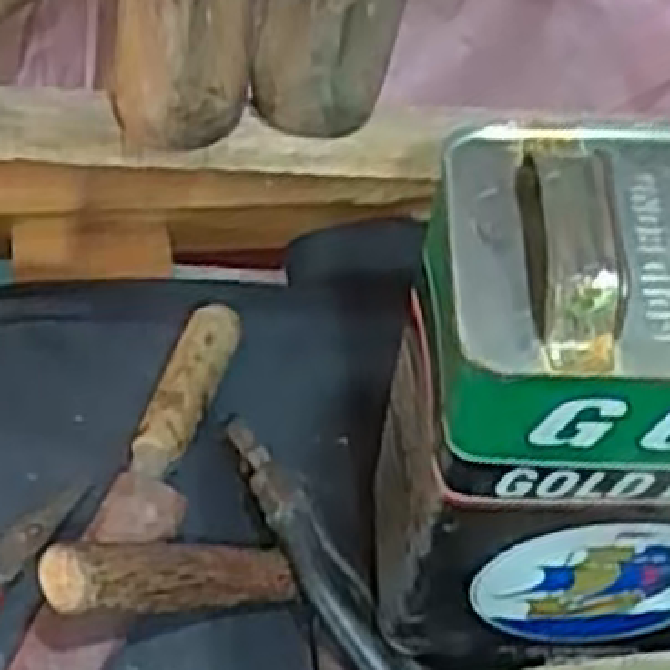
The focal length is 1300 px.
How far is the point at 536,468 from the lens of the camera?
454 mm

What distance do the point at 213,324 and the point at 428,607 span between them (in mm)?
181

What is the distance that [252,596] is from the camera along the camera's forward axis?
59.5cm

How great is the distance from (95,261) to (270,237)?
10.2 centimetres

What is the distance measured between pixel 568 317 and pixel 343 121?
155 mm

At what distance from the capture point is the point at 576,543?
50.6cm

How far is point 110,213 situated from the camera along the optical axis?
28.27 inches

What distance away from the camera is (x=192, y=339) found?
2.125 ft

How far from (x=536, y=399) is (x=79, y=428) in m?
0.30

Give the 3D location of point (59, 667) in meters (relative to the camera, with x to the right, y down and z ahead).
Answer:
(-0.121, 0.146, 0.551)

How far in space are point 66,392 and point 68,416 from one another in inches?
0.55

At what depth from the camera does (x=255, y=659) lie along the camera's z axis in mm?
611

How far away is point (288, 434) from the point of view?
2.297 feet

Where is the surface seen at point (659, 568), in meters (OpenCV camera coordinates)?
(0.128, 0.093, 0.530)

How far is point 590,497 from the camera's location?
18.51 inches

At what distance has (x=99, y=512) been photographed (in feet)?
1.94

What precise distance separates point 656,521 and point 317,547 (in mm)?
193

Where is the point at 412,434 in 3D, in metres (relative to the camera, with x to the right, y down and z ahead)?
(0.030, 0.040, 0.531)
